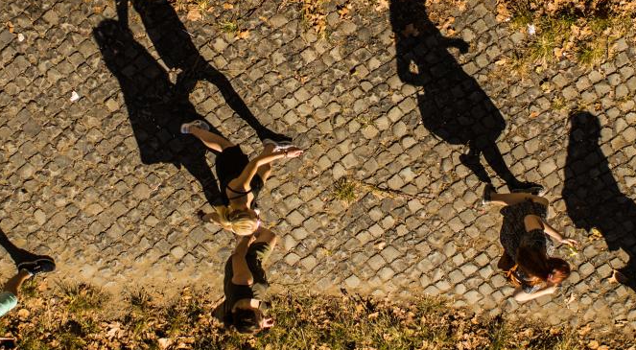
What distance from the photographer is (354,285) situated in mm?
6567

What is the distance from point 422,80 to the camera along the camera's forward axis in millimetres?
6262

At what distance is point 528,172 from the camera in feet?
21.0

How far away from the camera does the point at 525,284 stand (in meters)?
5.78

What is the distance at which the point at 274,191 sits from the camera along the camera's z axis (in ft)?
20.8

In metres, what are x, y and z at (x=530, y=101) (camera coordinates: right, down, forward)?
(2.45, -0.85, 6.33)

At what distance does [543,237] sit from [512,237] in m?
0.69

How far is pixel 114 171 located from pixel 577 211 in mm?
5421

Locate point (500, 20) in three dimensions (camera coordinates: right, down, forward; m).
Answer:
(2.08, -1.76, 6.26)

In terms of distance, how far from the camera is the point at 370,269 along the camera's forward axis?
655cm

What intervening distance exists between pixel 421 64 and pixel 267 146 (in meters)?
2.00

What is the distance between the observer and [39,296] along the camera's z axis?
631 centimetres

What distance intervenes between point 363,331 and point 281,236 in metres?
1.53

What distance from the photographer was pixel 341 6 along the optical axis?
616 cm

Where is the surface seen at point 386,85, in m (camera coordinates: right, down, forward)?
(0.78, -1.02, 6.25)

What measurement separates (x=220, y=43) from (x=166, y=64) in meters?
0.65

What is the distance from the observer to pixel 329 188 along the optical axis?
6369 mm

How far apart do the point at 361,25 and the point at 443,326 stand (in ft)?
12.3
